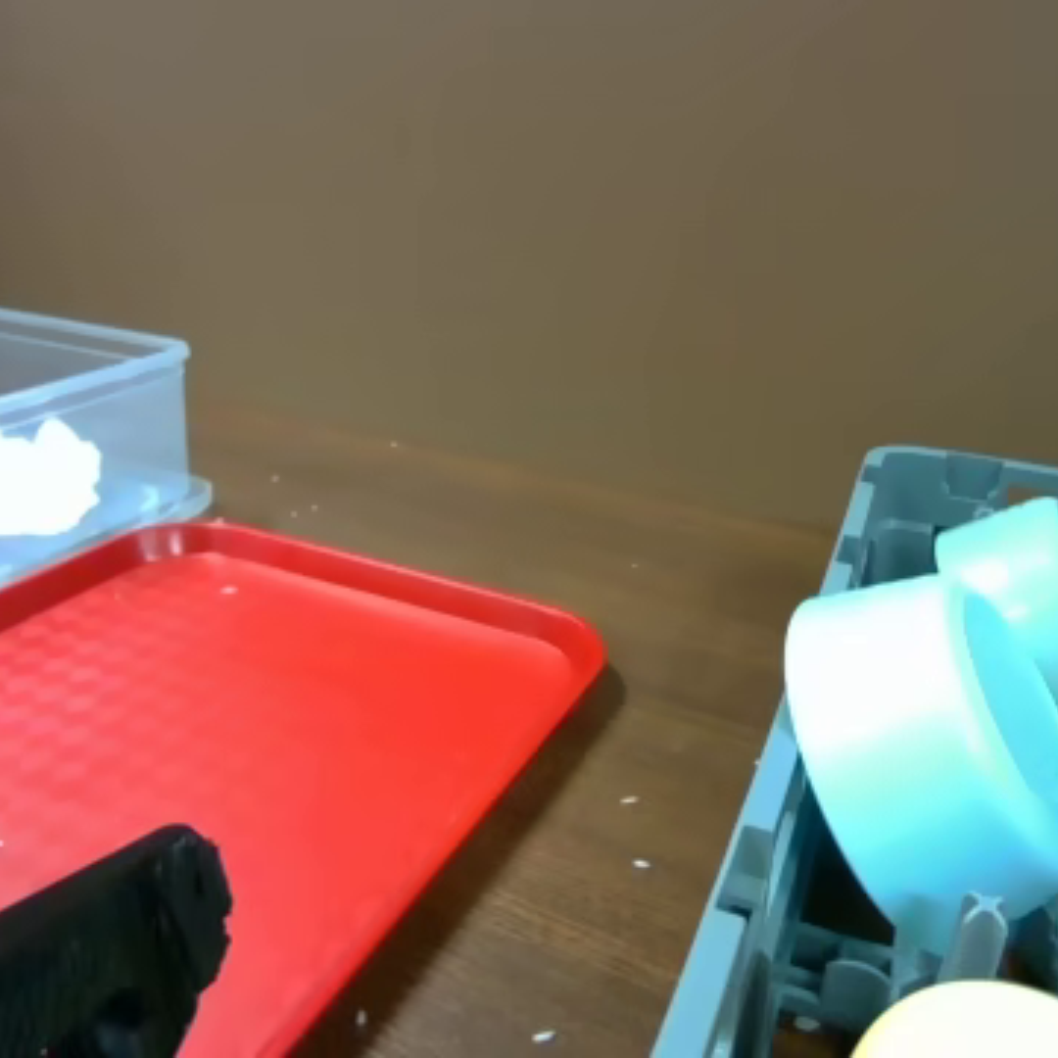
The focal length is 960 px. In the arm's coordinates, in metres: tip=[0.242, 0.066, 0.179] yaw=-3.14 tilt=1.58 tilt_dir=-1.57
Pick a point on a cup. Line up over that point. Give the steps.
Cup: pixel (924, 715)
Going straight down, the gripper lands: below the picture
Error right in the picture ~ 0.074 m
Error up in the picture ~ 0.144 m
Picture right, in the arm's axes = (cos(yaw), sin(yaw)) = (cos(-3.14), sin(-3.14)) = (-1.000, -0.002)
Picture up, in the arm's axes = (-sin(yaw), cos(yaw)) = (0.002, -1.000)
Move = error right * picture right + error up * picture up = 0.074 * (-1.000, -0.002) + 0.144 * (0.002, -1.000) = (-0.074, -0.144) m
New position = tip + move = (0.242, 0.066) + (-0.074, -0.144) = (0.168, -0.078) m
Distance to move = sqrt((-0.074)**2 + (-0.144)**2) = 0.162 m
Lined up to begin with (within 0.02 m)? 0.162 >= 0.02, so no
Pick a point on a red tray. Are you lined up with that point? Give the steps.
Red tray: pixel (230, 680)
Going straight down, the gripper lands: below the picture
Error right in the picture ~ -0.193 m
Error up in the picture ~ 0.300 m
Picture right, in the arm's axes = (cos(yaw), sin(yaw)) = (cos(-3.14), sin(-3.14)) = (-1.000, -0.002)
Picture up, in the arm's axes = (-sin(yaw), cos(yaw)) = (0.002, -1.000)
Move = error right * picture right + error up * picture up = -0.193 * (-1.000, -0.002) + 0.300 * (0.002, -1.000) = (0.194, -0.300) m
New position = tip + move = (0.242, 0.066) + (0.194, -0.300) = (0.436, -0.234) m
Distance to move = sqrt(0.194**2 + (-0.300)**2) = 0.357 m
Lined up (within 0.02 m)? 0.357 >= 0.02, so no
